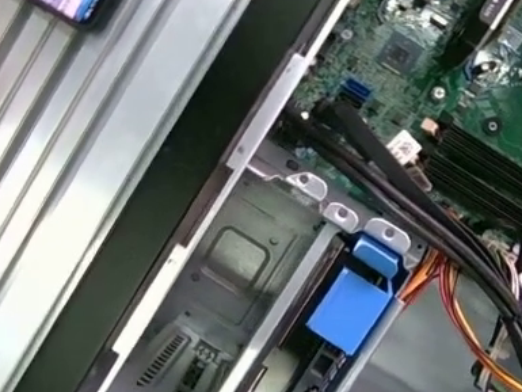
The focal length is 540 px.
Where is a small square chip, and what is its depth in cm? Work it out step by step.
Pixel: (400, 54)
Endpoints: (385, 46), (415, 64)
Size in the image = sqrt((415 - 385)^2 + (64 - 46)^2) = 35 px
Physical size ≈ 2.1 cm
Distance = focal length * physical size / size in the image = 540 * 2.1 / 35 = 32.4 cm
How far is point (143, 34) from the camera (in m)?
0.35
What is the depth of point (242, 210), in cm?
34.8
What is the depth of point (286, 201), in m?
0.34
